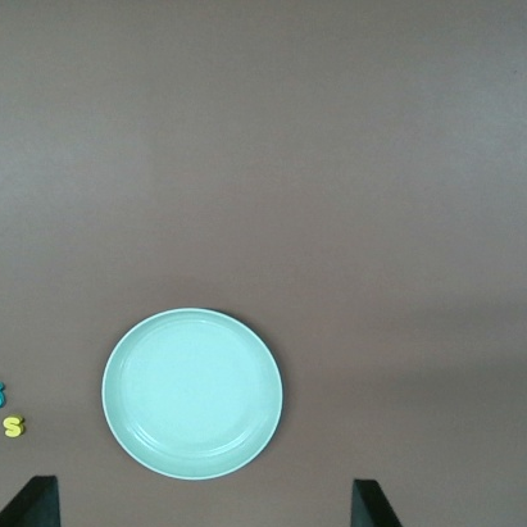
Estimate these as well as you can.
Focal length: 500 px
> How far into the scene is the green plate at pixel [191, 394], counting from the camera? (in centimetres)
~56.6 cm
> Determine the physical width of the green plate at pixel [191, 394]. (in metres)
~0.200 m
